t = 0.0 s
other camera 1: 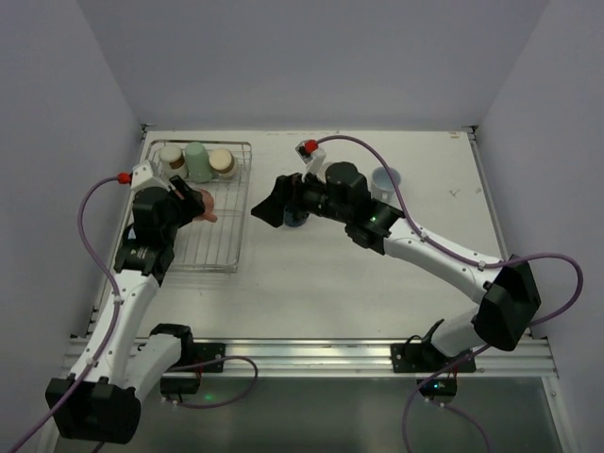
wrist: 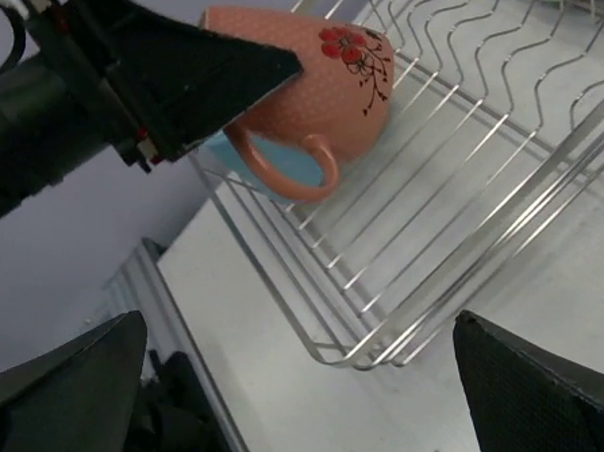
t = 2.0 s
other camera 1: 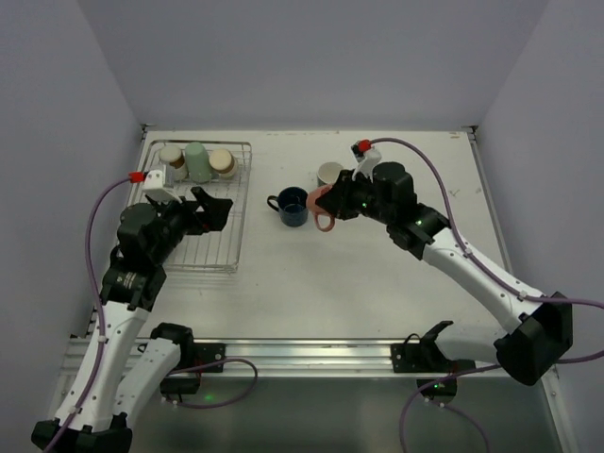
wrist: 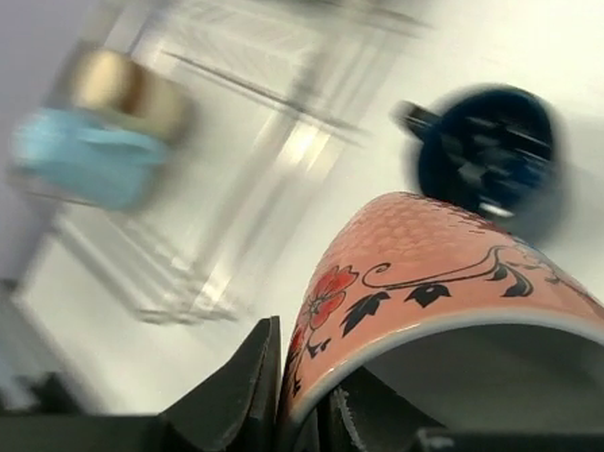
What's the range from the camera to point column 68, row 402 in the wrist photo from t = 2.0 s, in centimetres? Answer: 55.3 centimetres
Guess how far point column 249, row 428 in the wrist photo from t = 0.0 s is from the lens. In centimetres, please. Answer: 49.3 centimetres
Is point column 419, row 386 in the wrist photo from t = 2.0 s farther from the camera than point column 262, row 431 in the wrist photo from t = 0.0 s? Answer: nope
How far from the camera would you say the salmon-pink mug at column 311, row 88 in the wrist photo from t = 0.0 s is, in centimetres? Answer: 28.6 centimetres
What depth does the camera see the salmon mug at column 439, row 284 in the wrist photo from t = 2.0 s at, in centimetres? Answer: 10.1 centimetres
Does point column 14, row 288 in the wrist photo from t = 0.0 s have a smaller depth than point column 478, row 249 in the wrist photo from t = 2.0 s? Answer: nope
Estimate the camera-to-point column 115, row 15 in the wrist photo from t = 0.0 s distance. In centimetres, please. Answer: 23.5 centimetres
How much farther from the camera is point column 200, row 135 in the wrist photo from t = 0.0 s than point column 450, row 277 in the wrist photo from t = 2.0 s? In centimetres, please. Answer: 15.0 centimetres
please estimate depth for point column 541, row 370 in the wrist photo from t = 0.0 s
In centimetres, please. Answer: 9.8 centimetres
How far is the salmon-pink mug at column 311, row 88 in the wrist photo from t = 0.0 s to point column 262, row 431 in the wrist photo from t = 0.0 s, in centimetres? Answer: 33.1 centimetres
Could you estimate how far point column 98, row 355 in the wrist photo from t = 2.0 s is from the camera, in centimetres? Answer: 57.3 centimetres
